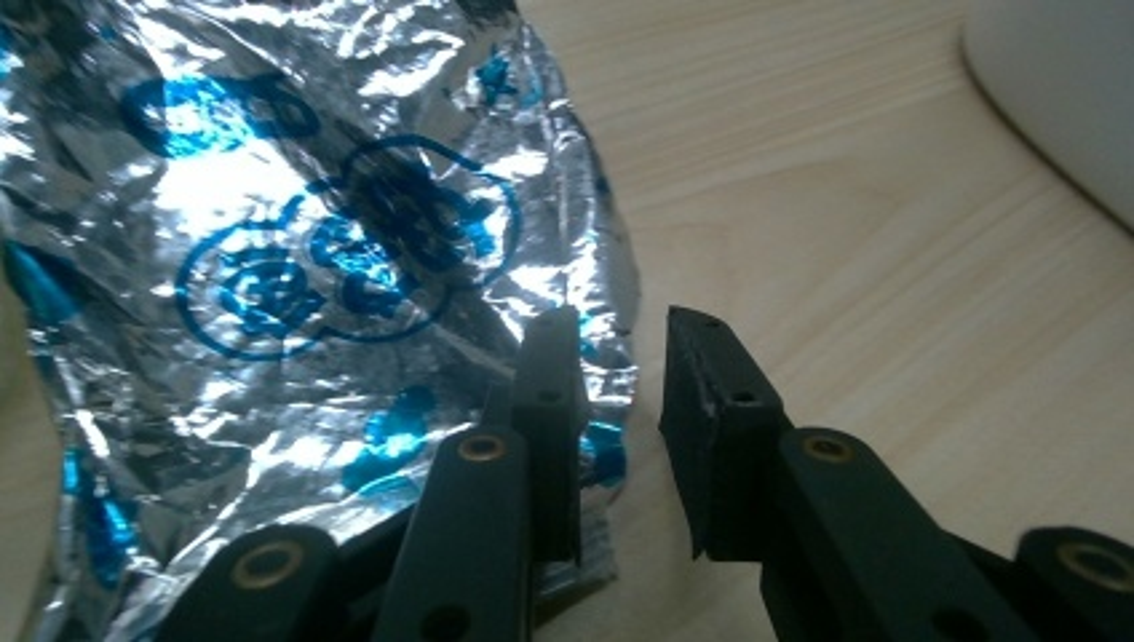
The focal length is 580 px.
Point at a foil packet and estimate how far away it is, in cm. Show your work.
Location: (367, 276)
Edge pixels: (28, 319), (629, 319)
Size in pixels = 629 - 28 = 601 px
Real size ≈ 9.3 cm
Depth = focal length · real size / size in pixels = 580 · 9.3 / 601 = 9.0 cm
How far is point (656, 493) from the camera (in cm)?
9.8
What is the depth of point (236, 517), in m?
0.079
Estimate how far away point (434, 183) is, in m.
0.108
